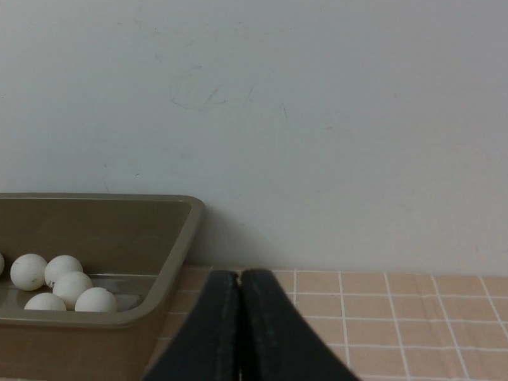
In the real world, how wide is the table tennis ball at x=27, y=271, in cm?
3.5 cm
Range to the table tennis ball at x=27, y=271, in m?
0.620 m
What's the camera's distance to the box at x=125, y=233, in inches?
25.2 in
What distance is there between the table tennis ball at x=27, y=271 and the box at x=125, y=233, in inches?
4.4 in
